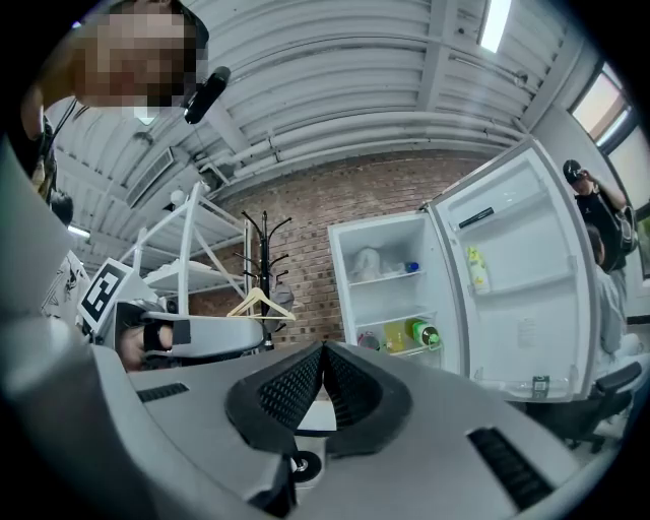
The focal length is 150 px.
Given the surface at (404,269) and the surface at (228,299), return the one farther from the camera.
surface at (228,299)
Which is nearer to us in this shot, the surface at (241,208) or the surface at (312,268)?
surface at (312,268)
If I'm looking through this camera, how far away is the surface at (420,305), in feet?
2.6
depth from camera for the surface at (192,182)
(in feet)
3.9
